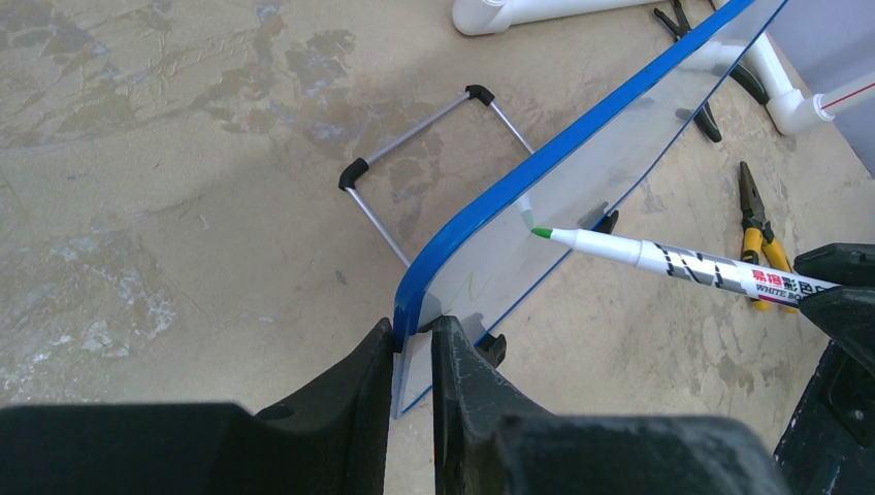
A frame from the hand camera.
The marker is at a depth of 13.4 centimeters.
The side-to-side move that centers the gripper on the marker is 10.7 centimeters to the right.
